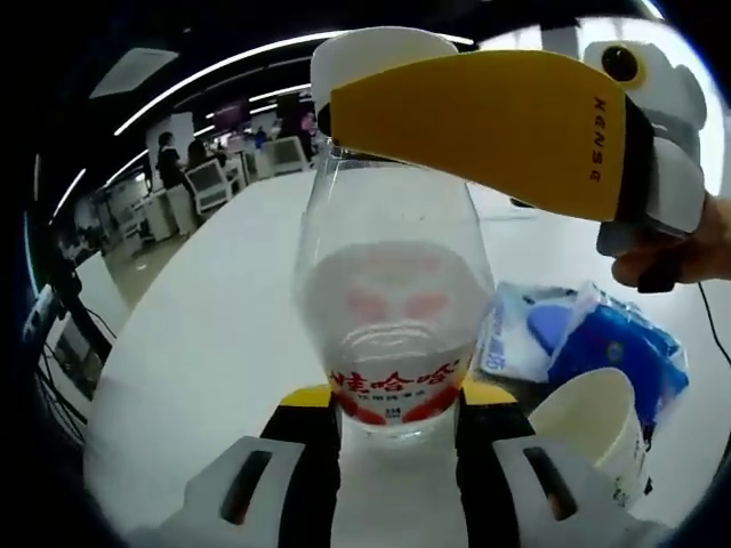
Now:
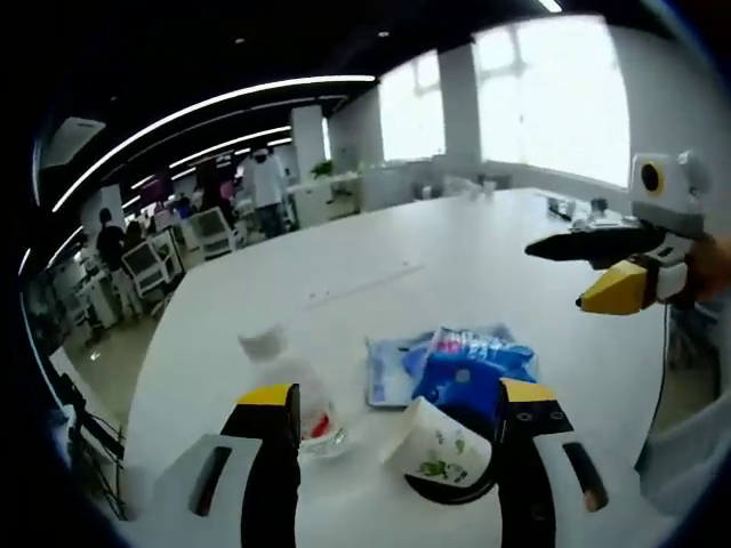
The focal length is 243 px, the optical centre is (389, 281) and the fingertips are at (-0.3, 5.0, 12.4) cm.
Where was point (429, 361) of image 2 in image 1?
[583, 323]
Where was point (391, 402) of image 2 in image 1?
[511, 371]
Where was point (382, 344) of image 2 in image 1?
[502, 287]
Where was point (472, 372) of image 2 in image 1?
[625, 350]
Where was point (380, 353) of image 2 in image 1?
[502, 298]
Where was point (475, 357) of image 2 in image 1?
[634, 331]
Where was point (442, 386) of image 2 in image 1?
[588, 359]
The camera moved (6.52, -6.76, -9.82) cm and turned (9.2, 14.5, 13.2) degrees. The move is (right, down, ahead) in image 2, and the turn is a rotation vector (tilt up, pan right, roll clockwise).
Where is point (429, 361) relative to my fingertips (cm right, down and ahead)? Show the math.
Same point in image 1: (583, 323)
Lens distortion: too large to triangulate
Depth ~ 25.5 cm
Right of the camera ~ 4.4 cm
Down from the camera ~ 8.8 cm
Offset = (right, down, depth) - fingertips = (4.4, 8.8, 25.5) - (-0.3, 5.0, 12.4) = (4.7, 3.8, 13.1) cm
Between the fingers? no
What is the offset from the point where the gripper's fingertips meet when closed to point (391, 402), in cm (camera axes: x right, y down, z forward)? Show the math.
Same point in image 1: (511, 371)
Lens distortion: too large to triangulate
Depth ~ 26.3 cm
Right of the camera ~ 0.2 cm
Down from the camera ~ 14.3 cm
Offset = (right, down, depth) - fingertips = (0.2, 14.3, 26.3) - (-0.3, 5.0, 12.4) = (0.5, 9.3, 13.9) cm
Between the fingers? no
